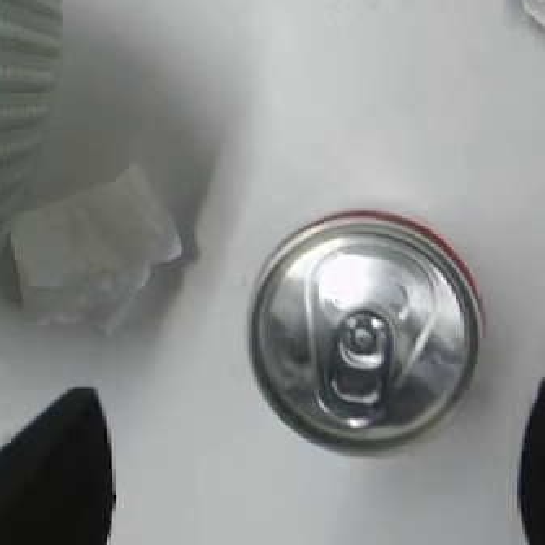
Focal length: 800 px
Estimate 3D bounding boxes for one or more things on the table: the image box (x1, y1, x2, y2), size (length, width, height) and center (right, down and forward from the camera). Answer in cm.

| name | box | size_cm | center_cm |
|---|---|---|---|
| crumpled white tissue | [11, 166, 181, 334] | [6.8, 5.5, 2.6] | [-6.9, -0.6, 33.0] |

